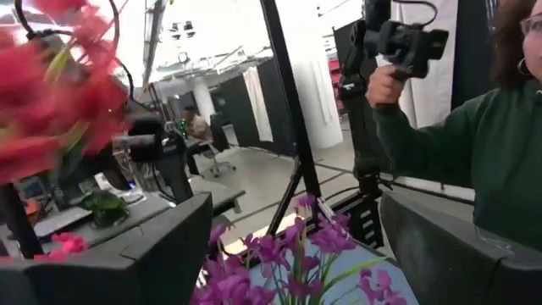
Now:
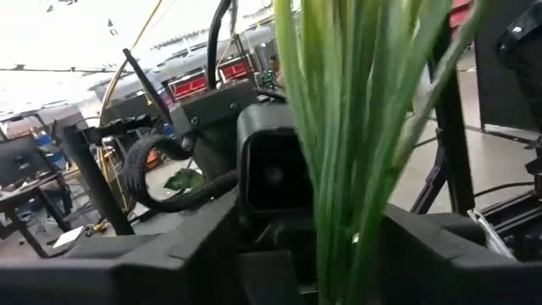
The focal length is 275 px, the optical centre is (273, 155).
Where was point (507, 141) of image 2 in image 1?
hidden
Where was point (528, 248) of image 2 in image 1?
[355, 225]
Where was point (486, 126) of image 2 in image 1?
hidden
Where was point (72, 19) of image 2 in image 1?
out of view
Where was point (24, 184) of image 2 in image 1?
out of view
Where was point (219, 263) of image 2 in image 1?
on the gripper
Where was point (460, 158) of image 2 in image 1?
[307, 162]
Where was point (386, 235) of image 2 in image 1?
on the gripper
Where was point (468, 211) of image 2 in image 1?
[317, 199]
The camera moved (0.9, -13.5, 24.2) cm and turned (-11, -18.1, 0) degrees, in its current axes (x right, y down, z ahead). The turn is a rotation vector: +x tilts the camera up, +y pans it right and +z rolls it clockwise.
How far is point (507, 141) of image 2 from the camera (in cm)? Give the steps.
In image 1: hidden, so can't triangulate
Depth ≈ 236.8 cm
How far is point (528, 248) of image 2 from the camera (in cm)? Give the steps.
In image 1: (355, 225)
Lens distortion: small
With the camera's turn undone = (355, 225) rotated by (11, 18.1, 0) degrees = (459, 177)
Disparity in y = 177 - 248 = -71 px
Pixels from centre = 177 - 155 = 22 px
Depth = (focal length × move down - pixels from centre × move ahead) / disparity = (275 × (-13.5) - 22 × 24.2) / (-71) = (-3712.5 - 532.4) / (-71) = -4244.9 / (-71) = 59.8 cm
